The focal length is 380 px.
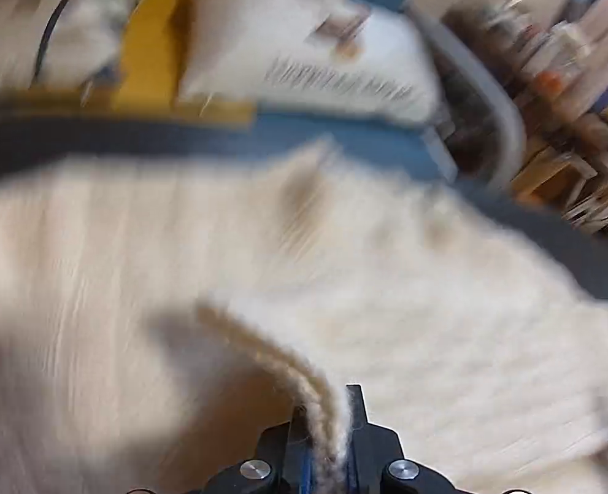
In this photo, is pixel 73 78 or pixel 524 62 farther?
pixel 524 62

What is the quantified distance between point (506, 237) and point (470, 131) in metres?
0.522

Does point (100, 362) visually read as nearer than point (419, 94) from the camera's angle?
Yes

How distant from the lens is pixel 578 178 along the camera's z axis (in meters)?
1.335

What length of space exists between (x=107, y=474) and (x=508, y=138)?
720mm

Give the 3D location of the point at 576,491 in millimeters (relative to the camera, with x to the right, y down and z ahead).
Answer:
(189, 165, 168)

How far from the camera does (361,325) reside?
181 millimetres

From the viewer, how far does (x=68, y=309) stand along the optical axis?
127 millimetres

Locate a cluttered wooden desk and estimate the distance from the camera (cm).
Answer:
(599, 124), 126.7 cm

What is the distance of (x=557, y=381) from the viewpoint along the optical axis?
219 millimetres

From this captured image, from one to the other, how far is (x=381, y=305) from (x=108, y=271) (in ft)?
0.445

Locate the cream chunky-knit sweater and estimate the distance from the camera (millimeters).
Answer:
(89, 332), 127 millimeters

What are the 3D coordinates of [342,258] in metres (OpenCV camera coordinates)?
(0.020, 0.006, 0.199)

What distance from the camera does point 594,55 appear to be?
1.084m

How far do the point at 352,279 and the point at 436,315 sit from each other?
0.190 ft

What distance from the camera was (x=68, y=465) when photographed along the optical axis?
0.096m

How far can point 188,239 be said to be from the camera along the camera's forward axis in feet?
0.545

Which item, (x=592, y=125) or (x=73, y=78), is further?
(x=592, y=125)

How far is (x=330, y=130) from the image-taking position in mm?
647
